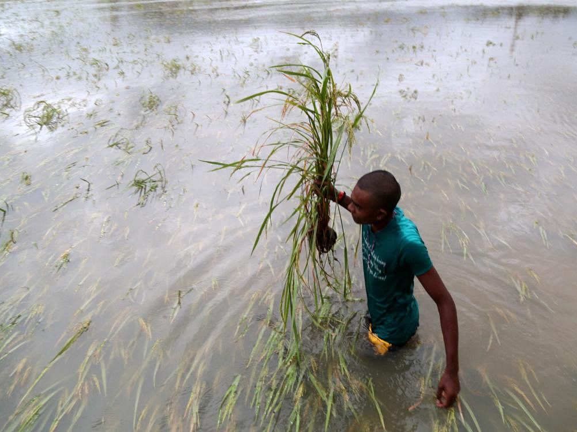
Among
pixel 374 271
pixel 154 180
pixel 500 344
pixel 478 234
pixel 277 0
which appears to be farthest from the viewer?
pixel 277 0

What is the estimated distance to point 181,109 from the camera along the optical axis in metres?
6.32

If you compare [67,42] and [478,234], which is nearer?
[478,234]

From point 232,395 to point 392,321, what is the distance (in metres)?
0.97

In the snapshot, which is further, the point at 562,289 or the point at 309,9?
the point at 309,9

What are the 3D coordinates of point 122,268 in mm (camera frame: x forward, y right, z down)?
(3330, -1337, 421)

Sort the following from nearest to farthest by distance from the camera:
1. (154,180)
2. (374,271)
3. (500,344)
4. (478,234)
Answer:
(374,271) → (500,344) → (478,234) → (154,180)

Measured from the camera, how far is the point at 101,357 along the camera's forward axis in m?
2.57

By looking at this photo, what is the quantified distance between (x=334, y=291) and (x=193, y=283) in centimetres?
109

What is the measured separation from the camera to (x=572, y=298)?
269 centimetres

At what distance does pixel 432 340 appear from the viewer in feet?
8.16

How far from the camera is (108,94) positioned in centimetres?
701

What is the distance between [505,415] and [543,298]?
3.38 ft

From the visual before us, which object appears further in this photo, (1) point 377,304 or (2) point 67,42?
(2) point 67,42

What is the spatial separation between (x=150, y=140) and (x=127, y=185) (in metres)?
1.16

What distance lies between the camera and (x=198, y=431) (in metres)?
2.12

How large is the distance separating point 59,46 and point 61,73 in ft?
9.15

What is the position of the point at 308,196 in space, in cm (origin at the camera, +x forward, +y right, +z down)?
(204, 10, -10)

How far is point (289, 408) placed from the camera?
2.18 metres

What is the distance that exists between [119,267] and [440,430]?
2600mm

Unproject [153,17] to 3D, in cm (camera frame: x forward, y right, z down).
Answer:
(1411, -460, -681)

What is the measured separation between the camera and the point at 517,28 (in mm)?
10438

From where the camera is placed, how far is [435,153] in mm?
4687
